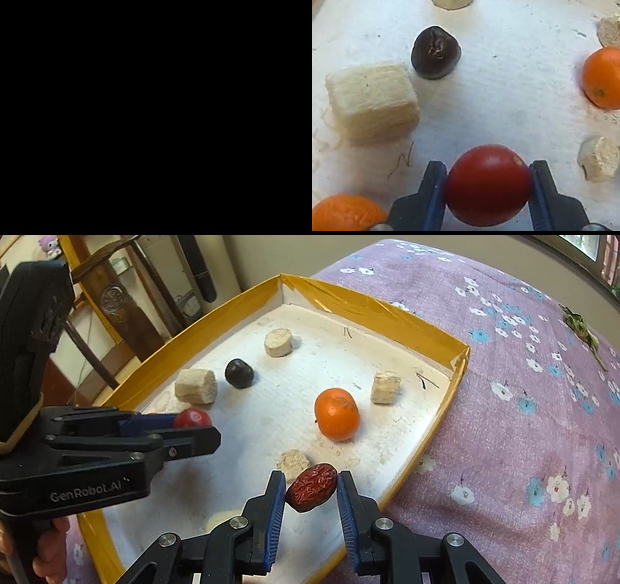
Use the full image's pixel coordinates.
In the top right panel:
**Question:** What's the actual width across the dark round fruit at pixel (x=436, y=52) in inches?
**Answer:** 0.9

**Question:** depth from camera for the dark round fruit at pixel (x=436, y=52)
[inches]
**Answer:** 5.6

